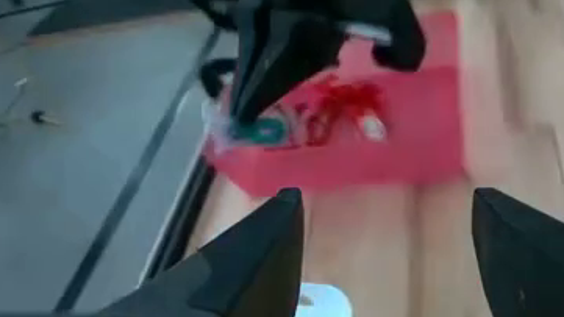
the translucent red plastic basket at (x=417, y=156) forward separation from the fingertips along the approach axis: 313 millimetres
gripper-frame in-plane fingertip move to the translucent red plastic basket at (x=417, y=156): right: 54 millimetres and down: 128 millimetres
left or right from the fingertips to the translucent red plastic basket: right
